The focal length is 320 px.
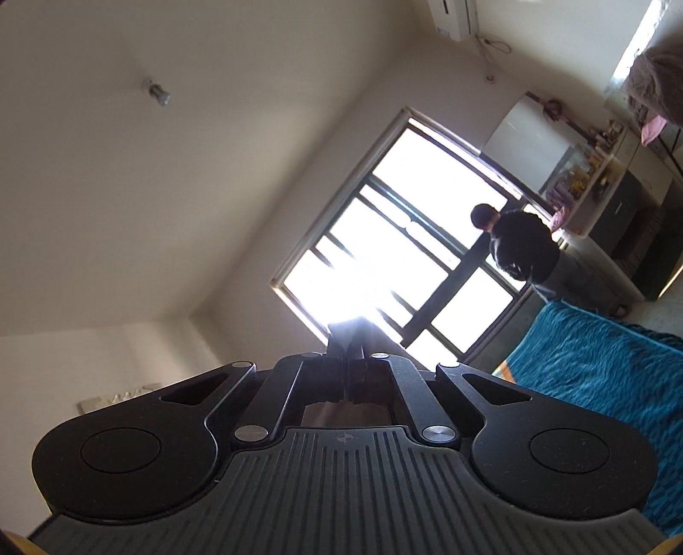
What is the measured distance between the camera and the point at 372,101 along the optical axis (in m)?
2.59

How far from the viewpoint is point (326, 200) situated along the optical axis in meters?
2.77

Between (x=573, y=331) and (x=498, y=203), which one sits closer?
(x=573, y=331)

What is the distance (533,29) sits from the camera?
1402 mm

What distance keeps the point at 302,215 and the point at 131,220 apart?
1525 millimetres

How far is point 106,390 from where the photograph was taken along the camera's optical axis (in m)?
1.70

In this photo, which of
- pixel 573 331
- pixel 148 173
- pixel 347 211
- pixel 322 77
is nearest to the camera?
pixel 573 331

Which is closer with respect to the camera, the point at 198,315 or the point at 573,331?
the point at 573,331

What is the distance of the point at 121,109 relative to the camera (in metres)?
1.17

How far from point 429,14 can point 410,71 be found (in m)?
0.60

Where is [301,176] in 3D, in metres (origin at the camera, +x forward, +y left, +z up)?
(2.845, 0.440, 0.871)

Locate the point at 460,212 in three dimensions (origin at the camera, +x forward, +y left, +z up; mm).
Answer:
(2456, -907, 470)

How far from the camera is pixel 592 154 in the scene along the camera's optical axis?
1799 millimetres

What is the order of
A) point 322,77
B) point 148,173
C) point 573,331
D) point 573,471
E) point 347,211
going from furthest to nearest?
point 347,211 > point 322,77 > point 148,173 > point 573,331 > point 573,471

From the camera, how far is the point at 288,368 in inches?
3.52

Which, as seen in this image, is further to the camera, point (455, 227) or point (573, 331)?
point (455, 227)

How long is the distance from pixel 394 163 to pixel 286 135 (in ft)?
3.14

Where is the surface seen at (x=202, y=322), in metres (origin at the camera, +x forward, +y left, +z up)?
(3.105, 1.558, -0.561)

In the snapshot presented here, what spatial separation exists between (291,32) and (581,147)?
231.9 centimetres

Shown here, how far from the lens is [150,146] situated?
1.48 m

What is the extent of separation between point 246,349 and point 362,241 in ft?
5.32

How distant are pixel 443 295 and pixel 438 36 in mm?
2325

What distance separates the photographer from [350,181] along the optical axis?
270.5cm
